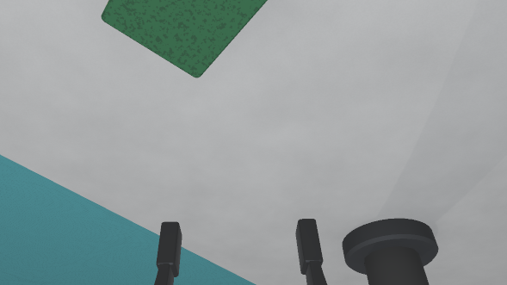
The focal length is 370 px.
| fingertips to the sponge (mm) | 107 |
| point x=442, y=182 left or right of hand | right |
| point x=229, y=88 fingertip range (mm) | 128 |
